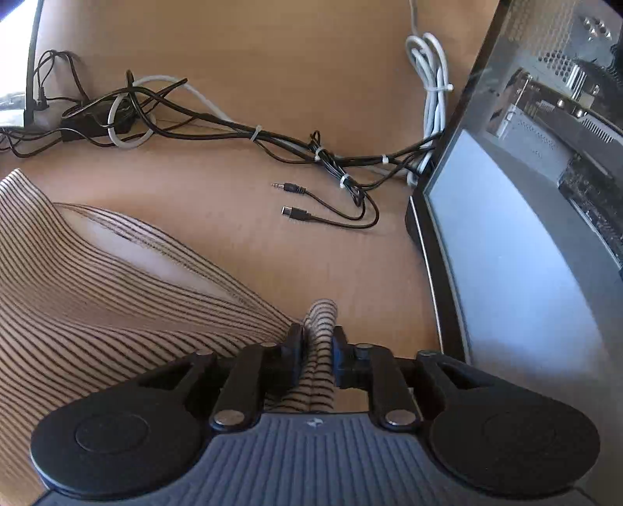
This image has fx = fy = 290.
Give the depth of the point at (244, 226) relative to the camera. 22.9 centimetres from the camera.
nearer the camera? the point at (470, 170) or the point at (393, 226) The point at (470, 170).
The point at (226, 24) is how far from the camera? The camera is 23.0 centimetres from the point at (226, 24).
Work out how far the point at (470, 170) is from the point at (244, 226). Just about 19.3 centimetres.
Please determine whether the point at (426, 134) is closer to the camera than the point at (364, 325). No
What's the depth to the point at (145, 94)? Approximately 23.2 centimetres.
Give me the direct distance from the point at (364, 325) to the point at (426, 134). Best guess: 23.6 centimetres.
